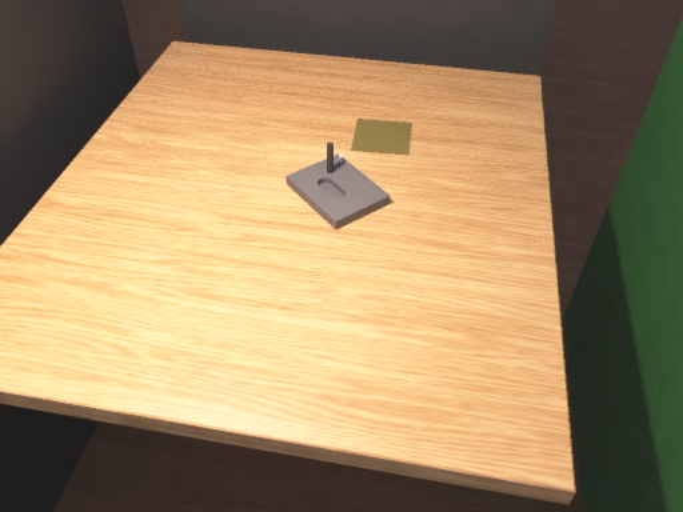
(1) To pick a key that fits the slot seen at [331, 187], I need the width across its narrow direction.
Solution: roughly 2.2 centimeters
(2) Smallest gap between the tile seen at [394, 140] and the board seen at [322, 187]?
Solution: roughly 3.6 centimeters
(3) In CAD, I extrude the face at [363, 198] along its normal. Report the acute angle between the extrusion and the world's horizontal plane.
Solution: roughly 90°
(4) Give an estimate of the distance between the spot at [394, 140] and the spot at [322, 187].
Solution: roughly 17.0 centimeters
